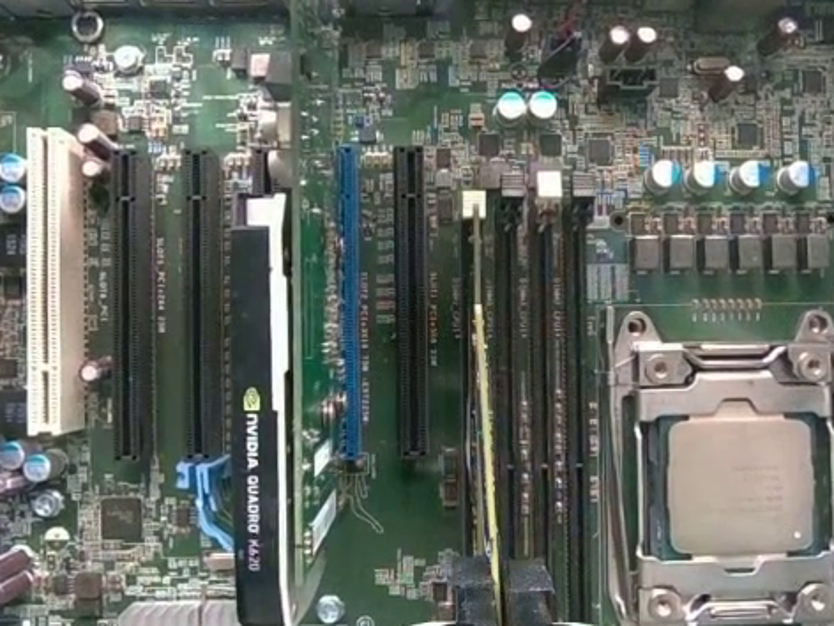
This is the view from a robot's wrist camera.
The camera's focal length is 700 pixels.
<question>Work out how far the square silver CPU socket at pixel (739,481) is from the camera's viewpoint.</question>
<answer>Somewhere near 20.5 centimetres.</answer>
<question>Work out how far the black graphics card at pixel (262,416) is from the camera's viewpoint.</question>
<answer>Somewhere near 14.0 centimetres.</answer>
<question>Estimate the square silver CPU socket at pixel (739,481)'s real width, not how big it looks in the image.</question>
<answer>It's about 4.4 centimetres across.</answer>
<question>I'd like to know the distance between the black graphics card at pixel (262,416) and the square silver CPU socket at pixel (739,481).</question>
<answer>Just about 14.2 centimetres.</answer>
